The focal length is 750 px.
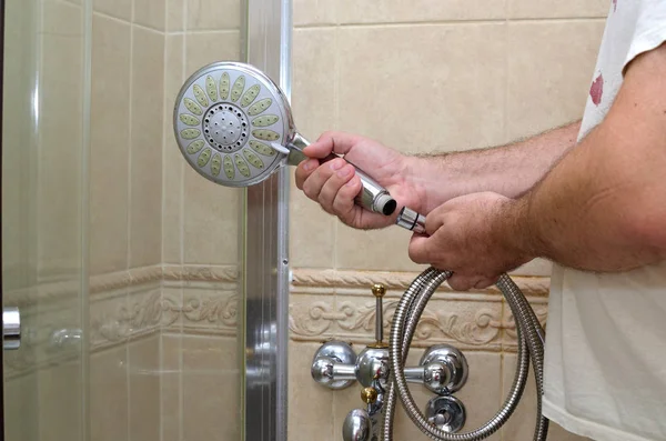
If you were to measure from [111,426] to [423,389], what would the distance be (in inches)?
22.2

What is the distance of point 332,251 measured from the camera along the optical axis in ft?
3.89

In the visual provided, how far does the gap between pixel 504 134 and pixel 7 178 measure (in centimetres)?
76

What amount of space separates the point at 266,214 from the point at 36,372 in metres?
0.56

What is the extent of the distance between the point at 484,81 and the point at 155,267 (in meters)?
0.60

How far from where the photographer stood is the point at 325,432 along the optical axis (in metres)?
1.19

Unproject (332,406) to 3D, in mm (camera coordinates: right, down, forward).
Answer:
(-1, 293, 1190)

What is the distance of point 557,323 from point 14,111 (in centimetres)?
56

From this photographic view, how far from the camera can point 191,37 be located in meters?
0.85

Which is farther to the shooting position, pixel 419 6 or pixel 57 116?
pixel 419 6

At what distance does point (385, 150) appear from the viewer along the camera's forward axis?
1.01 m

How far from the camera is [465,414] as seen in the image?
1.14m

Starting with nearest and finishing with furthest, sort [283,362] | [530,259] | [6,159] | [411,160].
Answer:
[6,159] → [530,259] → [411,160] → [283,362]

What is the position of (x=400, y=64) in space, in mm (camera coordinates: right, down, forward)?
(103, -239, 1157)

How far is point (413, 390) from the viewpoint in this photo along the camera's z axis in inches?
45.5

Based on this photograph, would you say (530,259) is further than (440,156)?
No

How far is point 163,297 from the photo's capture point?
81 cm

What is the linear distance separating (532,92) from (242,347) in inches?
22.5

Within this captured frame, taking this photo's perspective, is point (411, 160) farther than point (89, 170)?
Yes

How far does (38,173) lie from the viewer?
2.06ft

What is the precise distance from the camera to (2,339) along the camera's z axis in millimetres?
564

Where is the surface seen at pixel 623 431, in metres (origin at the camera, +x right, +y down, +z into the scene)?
(0.28, 0.20, 0.72)

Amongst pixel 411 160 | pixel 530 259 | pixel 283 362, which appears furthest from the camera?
pixel 283 362
